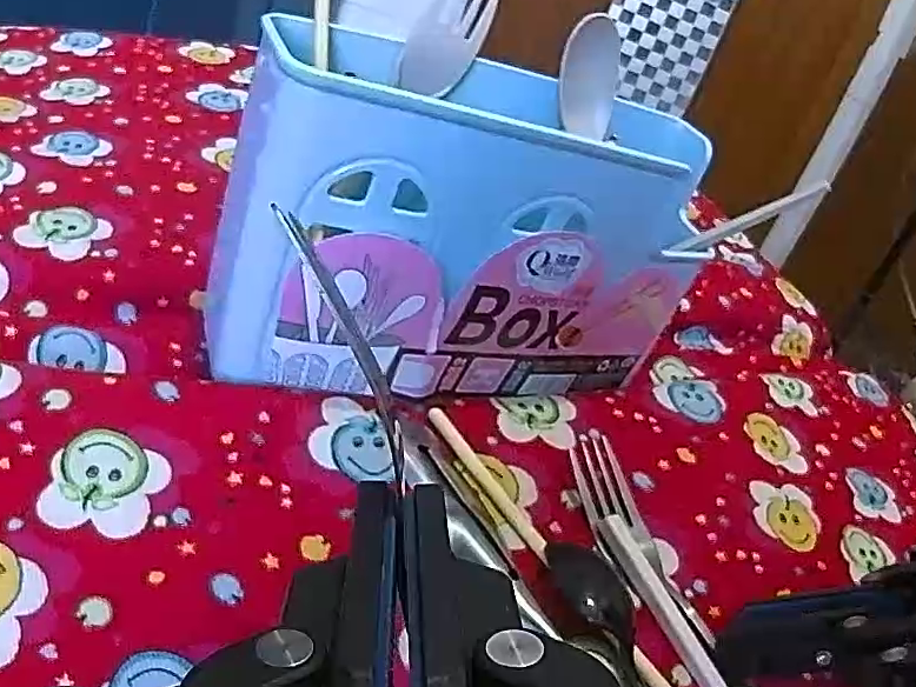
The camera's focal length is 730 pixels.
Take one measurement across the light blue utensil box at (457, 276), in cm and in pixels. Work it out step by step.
Physical span ≈ 12.7 cm
Opposite edges: (434, 394), (501, 64)
Span in pixels = √((501 − 434)² + (394 − 64)²) = 337 px
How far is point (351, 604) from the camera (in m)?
0.09
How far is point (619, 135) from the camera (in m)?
0.30
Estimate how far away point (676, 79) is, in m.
1.49
